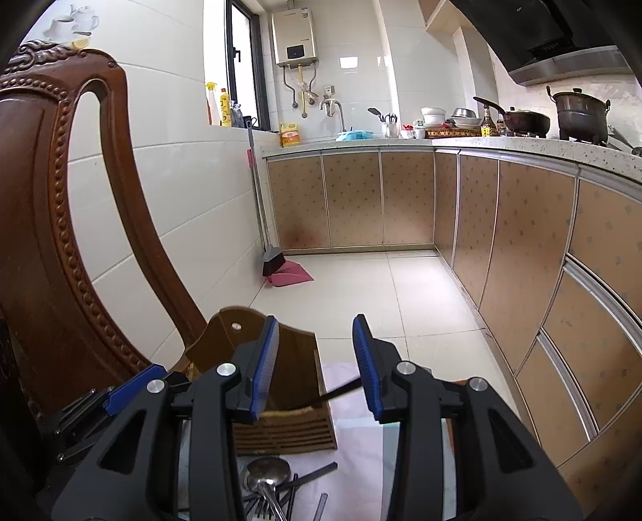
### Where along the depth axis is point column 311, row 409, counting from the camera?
7.2 inches

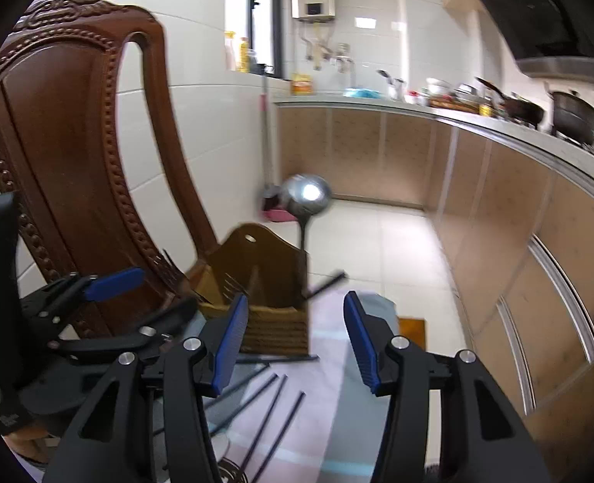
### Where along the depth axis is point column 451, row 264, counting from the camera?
40.1 inches

